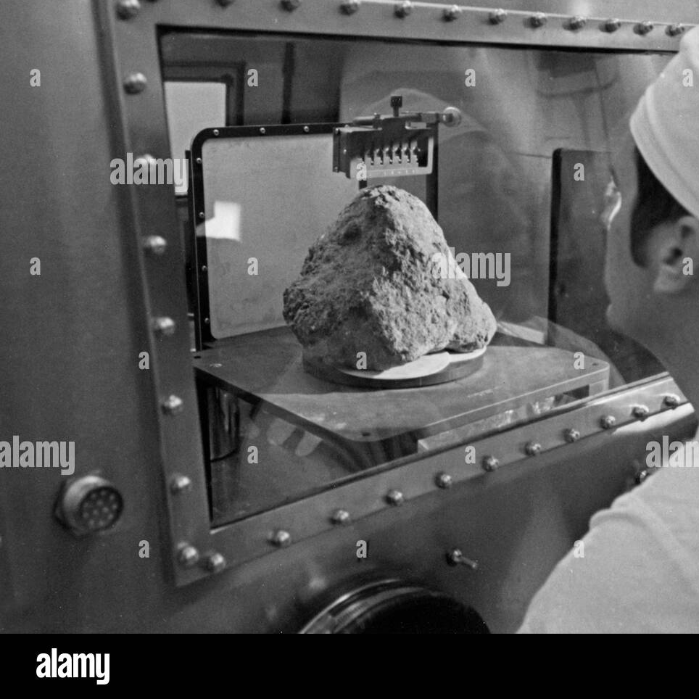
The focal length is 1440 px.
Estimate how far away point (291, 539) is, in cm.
131.6
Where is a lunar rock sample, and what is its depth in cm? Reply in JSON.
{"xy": [385, 288], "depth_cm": 162.9}
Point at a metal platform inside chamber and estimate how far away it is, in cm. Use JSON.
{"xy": [354, 416], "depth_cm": 149.0}
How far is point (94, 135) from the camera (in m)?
1.179
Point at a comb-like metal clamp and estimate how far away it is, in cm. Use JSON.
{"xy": [389, 143], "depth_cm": 159.0}
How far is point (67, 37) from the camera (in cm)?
116.0
